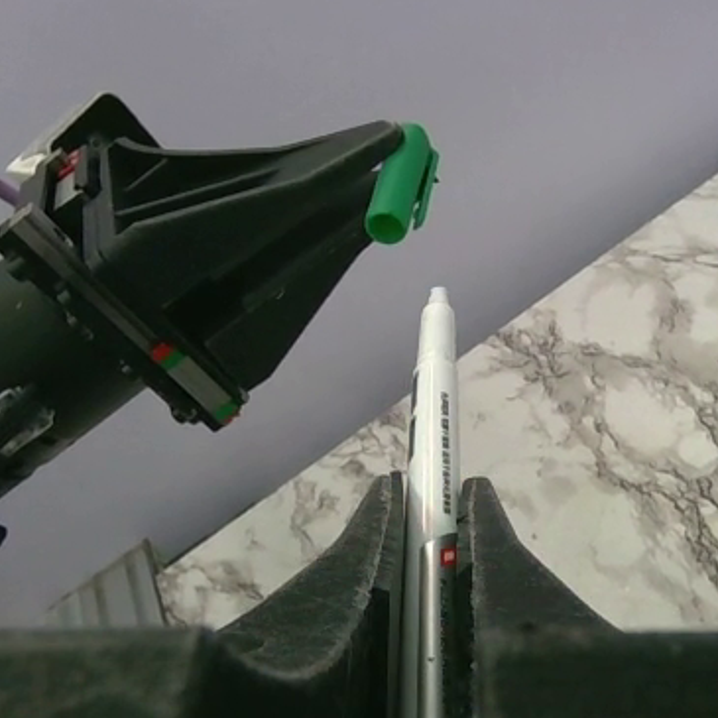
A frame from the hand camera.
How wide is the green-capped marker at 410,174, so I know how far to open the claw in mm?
15mm
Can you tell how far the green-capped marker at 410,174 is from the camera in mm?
200mm
